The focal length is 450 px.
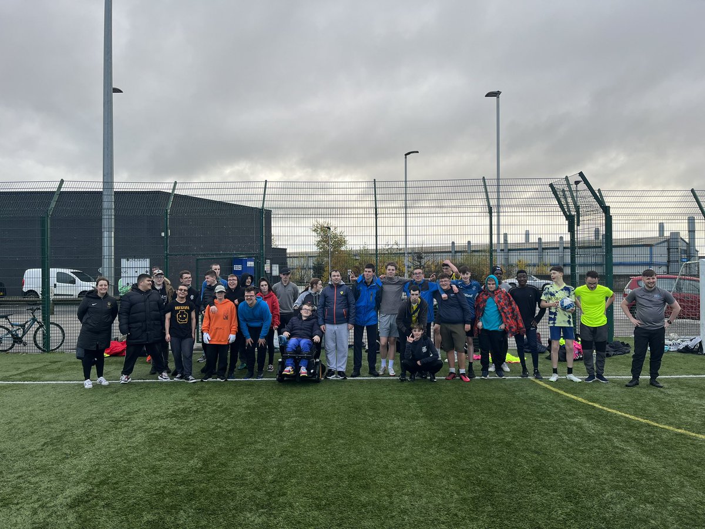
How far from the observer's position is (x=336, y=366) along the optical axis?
7508mm

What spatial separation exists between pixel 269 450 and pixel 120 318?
421cm

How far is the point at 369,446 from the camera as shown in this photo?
440cm

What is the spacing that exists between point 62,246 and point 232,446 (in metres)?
9.10

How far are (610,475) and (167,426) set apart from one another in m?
4.43

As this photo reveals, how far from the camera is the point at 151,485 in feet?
11.9

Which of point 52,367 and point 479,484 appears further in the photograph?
point 52,367

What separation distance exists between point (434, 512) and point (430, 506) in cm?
8

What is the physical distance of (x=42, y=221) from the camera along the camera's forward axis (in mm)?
10414

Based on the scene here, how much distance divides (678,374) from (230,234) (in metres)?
9.11

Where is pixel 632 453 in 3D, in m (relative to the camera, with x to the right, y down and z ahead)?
(2.64, 1.78, 4.23)

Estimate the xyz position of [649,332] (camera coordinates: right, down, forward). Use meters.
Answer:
(4.46, 1.02, 6.75)

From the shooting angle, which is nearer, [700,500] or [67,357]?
[700,500]

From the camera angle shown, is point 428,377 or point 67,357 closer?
point 428,377

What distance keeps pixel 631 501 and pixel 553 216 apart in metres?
7.72

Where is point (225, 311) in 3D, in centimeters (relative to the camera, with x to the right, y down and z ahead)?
(-202, 75, 717)

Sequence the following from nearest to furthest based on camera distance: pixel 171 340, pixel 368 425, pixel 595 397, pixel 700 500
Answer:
1. pixel 700 500
2. pixel 368 425
3. pixel 595 397
4. pixel 171 340

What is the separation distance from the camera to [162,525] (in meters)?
3.07

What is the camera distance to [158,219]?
34.8 ft

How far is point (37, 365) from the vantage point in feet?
28.0

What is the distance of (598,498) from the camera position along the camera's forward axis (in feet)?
11.2

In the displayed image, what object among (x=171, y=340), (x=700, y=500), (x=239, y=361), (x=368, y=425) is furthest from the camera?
(x=239, y=361)

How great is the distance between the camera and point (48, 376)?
300 inches
